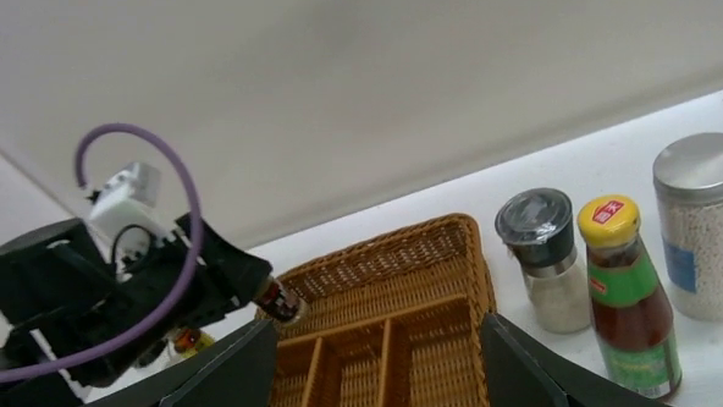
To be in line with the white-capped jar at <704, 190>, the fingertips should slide 20.6 centimetres to the right.
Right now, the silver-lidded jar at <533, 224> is 26.4 centimetres from the gripper tips.
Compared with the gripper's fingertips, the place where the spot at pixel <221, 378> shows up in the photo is lower.
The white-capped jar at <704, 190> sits 30.5 centimetres from the camera.
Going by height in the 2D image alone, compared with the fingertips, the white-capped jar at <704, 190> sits higher.
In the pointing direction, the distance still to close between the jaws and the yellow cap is 11.0 centimetres.
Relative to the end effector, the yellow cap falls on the right.
